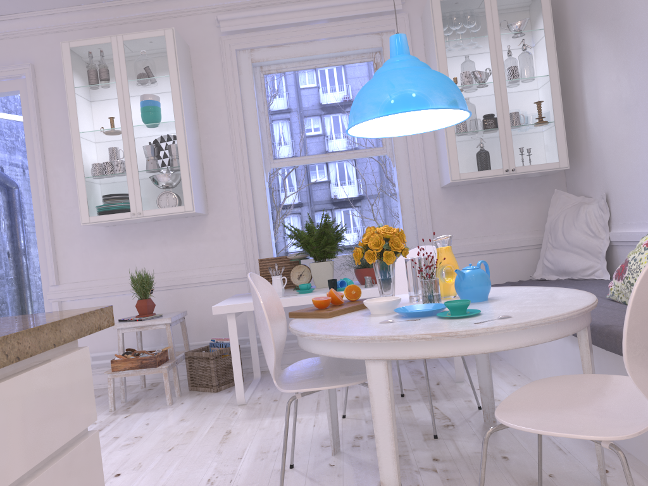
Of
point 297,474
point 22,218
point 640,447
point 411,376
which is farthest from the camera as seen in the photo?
point 22,218

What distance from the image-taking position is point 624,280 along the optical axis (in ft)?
8.25

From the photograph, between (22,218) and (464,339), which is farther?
(22,218)

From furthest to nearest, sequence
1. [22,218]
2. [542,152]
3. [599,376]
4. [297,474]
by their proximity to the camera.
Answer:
[22,218], [542,152], [297,474], [599,376]

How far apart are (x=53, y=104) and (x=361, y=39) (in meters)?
2.45

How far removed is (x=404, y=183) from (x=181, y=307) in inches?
77.7

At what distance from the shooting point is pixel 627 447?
214cm

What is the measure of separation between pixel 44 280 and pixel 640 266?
13.5ft

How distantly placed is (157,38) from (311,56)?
115 cm

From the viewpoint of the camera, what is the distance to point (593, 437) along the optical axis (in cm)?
119

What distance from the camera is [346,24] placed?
14.1 feet

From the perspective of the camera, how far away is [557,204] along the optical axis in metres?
4.06

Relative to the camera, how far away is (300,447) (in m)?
2.58

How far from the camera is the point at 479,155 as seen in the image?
12.7ft

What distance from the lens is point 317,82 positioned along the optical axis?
4.46m

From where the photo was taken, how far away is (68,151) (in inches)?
172

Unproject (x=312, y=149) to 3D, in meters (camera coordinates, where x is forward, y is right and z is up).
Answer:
(4.46, -0.09, 0.74)

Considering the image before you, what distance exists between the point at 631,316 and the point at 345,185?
21.5ft

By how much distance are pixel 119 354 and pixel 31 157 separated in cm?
182

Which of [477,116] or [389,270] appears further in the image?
[477,116]

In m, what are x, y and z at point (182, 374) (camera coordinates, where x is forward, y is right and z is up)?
(4.31, -1.09, -1.01)

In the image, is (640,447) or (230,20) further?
(230,20)

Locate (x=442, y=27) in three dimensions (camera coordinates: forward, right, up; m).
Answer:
(3.88, 0.82, 1.49)
